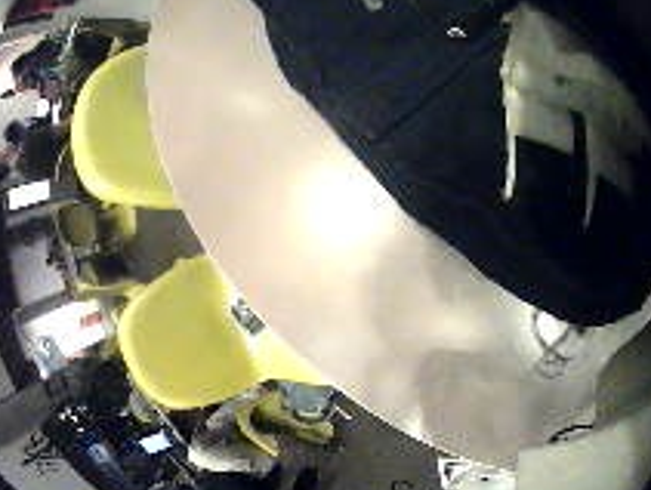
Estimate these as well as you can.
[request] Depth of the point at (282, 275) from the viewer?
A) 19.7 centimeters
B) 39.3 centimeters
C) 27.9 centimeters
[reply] A
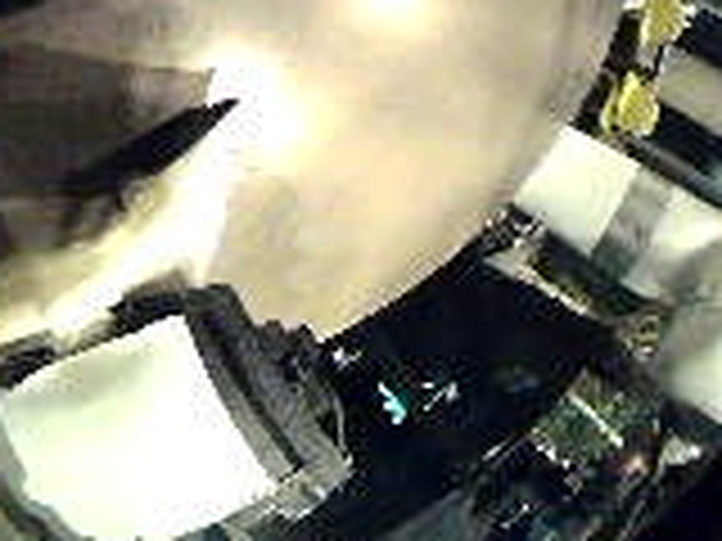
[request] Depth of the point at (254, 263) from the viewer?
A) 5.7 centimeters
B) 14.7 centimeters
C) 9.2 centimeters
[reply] C
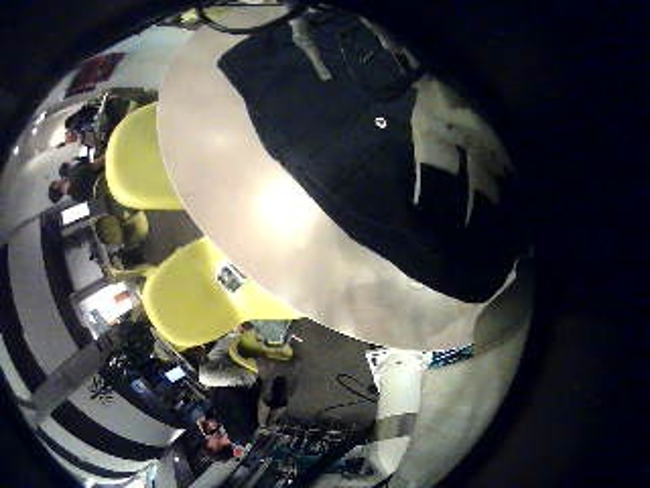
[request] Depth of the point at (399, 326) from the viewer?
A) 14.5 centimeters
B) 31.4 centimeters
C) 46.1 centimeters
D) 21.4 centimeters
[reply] A
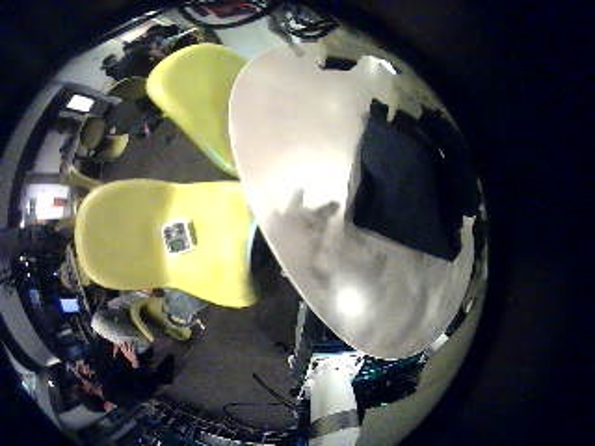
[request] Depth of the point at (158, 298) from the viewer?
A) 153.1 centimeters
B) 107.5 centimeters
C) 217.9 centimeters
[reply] B
